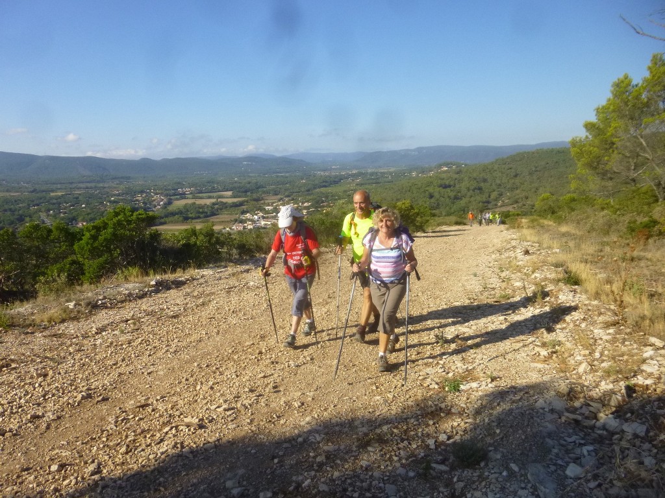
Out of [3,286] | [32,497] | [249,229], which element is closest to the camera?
[32,497]

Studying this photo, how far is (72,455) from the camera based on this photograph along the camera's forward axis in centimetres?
338

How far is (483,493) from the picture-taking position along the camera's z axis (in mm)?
2785

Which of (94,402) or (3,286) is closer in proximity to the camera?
(94,402)

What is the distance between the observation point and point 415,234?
2195 cm

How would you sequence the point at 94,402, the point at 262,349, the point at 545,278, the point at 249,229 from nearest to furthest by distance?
the point at 94,402 → the point at 262,349 → the point at 545,278 → the point at 249,229

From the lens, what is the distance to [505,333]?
565cm

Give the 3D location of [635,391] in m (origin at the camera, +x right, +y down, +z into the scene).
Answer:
(2.69, 1.27, 3.68)

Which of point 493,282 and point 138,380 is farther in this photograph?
point 493,282

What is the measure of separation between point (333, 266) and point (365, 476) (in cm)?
845

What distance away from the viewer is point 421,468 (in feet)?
10.1

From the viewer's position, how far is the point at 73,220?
3072 centimetres

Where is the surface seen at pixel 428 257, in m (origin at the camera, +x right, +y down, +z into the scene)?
(2.81, 0.24, 12.16)

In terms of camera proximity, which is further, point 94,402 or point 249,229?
point 249,229

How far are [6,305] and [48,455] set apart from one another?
5.87 meters

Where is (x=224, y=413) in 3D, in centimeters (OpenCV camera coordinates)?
(-103, 156, 394)

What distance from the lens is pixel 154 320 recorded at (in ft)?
22.0

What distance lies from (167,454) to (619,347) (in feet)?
15.3

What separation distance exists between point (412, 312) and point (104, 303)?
545 cm

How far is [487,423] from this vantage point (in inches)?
141

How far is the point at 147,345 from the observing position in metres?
5.64

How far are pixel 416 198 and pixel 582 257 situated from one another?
4920cm

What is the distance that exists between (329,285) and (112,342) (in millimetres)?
4429
